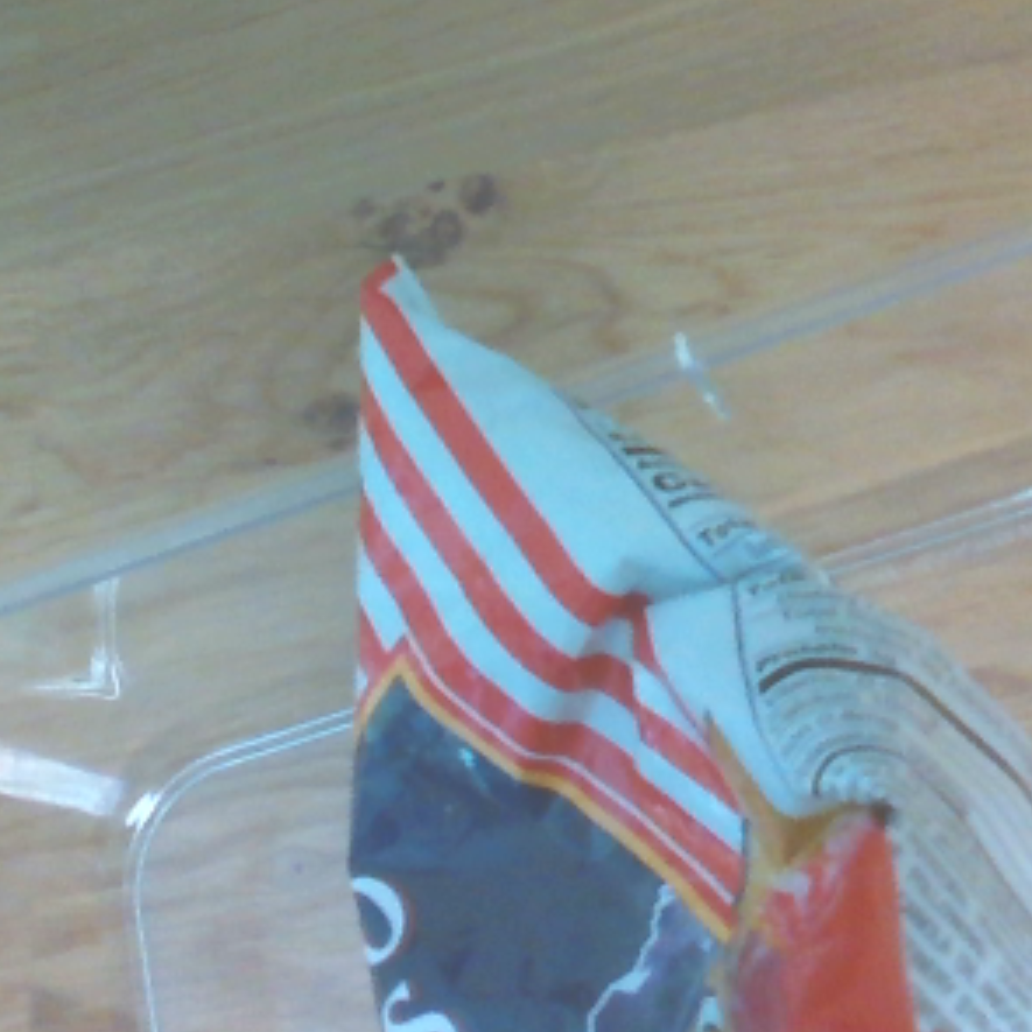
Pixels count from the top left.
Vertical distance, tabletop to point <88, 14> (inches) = 0.0
